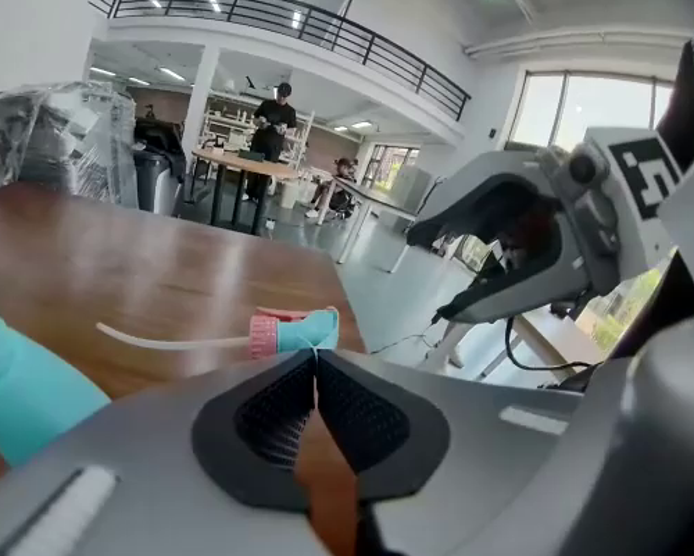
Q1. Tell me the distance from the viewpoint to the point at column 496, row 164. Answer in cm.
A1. 11.5 centimetres

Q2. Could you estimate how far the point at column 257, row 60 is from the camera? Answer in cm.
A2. 218.3 centimetres

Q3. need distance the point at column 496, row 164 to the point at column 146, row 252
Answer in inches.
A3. 17.6 inches

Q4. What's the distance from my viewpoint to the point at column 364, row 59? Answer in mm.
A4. 2602 millimetres

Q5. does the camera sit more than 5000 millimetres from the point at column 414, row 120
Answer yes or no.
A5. no

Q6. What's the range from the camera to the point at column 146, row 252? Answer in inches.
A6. 9.7 inches

